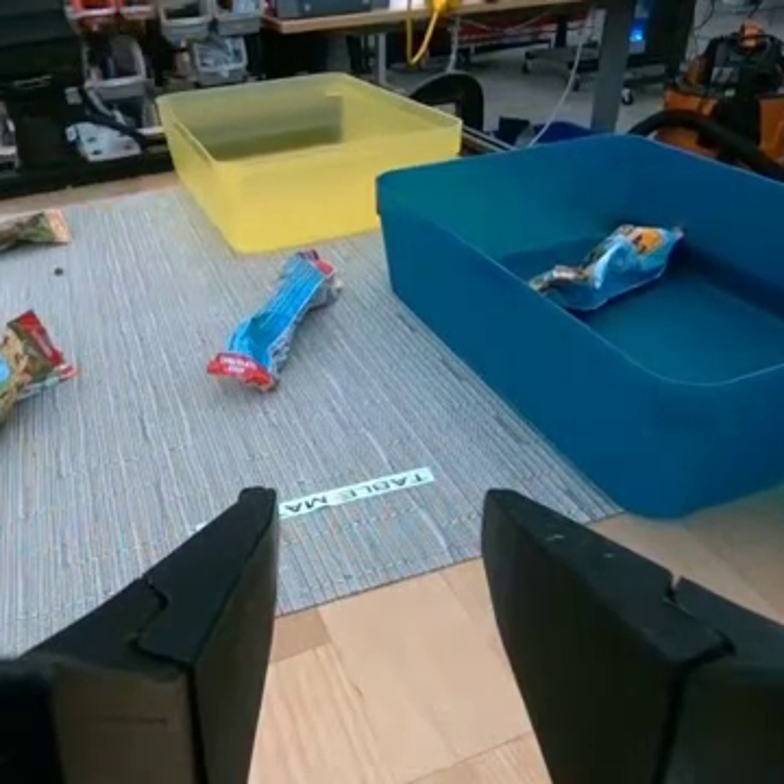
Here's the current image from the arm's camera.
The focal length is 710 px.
**Tell me the sideways offset of the blue tray at (687, 388) relative to the end effector. Answer in mm. A rough figure will do. Don't use digits.**
right: one hundred nine millimetres

**Robot self-check: advance 200 millimetres in gripper direction; still short of the blue tray at (687, 388)?**
no

